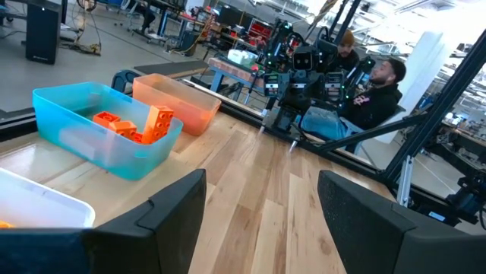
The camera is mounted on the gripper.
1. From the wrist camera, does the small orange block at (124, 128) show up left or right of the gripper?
Left.
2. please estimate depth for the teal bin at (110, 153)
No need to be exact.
33 cm.
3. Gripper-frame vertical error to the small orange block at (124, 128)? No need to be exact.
5 cm down.
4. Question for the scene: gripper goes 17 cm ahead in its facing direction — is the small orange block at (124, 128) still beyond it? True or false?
True.
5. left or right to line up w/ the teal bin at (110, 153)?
Left.
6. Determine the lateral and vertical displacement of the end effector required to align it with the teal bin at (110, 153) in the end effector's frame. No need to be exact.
19 cm left, 8 cm down.
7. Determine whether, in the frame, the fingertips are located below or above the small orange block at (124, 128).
Below.
